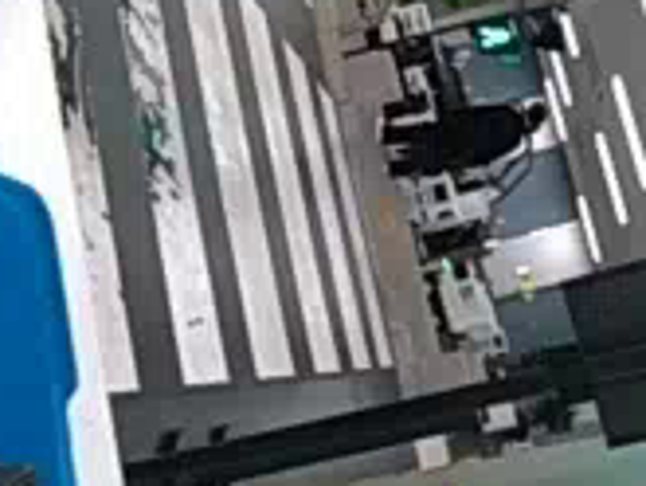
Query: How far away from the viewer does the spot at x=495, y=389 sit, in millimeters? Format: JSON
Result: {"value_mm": 1607}
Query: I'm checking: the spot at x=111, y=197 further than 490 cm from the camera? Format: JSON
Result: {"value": false}
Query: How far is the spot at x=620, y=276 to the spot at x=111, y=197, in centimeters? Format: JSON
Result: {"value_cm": 150.4}
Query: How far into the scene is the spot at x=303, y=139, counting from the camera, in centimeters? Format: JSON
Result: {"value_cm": 524.2}
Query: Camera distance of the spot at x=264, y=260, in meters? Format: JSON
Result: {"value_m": 3.880}
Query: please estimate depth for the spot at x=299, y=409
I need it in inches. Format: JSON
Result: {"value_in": 153.5}
